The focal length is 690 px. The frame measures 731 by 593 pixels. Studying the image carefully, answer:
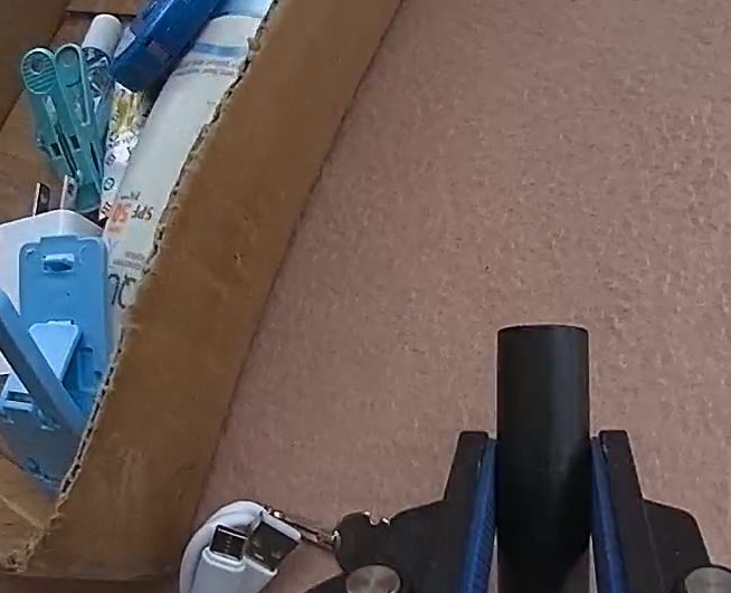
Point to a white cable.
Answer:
(231, 562)

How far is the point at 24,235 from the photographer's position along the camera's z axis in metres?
0.192

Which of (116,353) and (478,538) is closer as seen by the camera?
(478,538)

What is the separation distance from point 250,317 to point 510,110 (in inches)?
3.72

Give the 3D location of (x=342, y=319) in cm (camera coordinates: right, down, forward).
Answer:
(-0.6, 0.6, 18.8)

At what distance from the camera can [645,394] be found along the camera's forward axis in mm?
158

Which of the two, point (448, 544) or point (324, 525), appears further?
point (324, 525)

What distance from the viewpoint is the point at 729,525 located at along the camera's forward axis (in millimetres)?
142

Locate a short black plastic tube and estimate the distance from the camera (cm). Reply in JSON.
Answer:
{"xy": [541, 450], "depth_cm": 11.4}

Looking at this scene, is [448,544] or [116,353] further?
[116,353]

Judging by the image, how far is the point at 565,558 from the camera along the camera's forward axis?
112mm

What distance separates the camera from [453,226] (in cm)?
18.7

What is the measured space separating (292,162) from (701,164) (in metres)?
0.112

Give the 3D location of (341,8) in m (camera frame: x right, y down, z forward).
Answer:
(-0.009, -0.075, 0.172)

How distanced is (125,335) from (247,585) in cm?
7.2

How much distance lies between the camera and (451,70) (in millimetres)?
204

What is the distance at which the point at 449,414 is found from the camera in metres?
0.171

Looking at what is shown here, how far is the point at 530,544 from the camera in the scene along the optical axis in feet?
0.370

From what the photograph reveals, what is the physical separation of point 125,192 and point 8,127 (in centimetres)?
12.3
